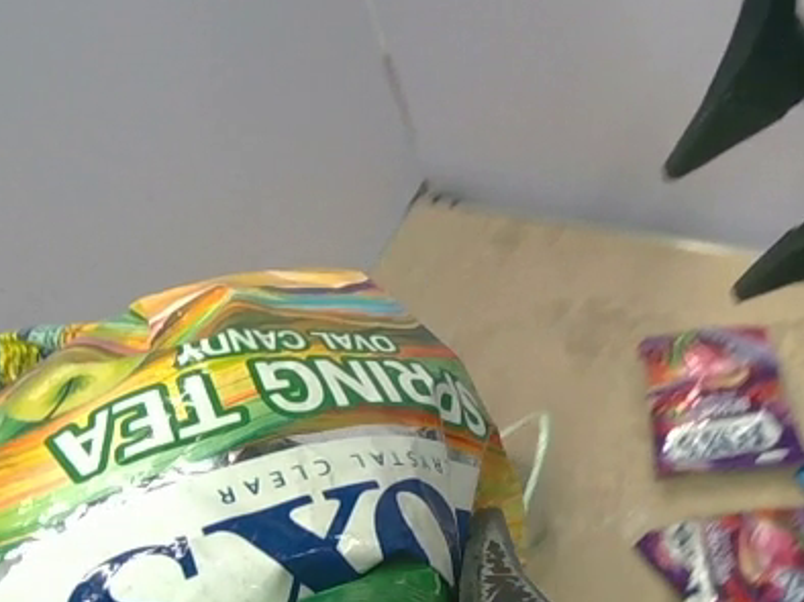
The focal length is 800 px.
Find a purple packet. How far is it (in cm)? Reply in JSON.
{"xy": [719, 405], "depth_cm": 71.1}
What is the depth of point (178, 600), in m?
0.088
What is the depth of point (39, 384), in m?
0.112
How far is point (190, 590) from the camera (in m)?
0.088
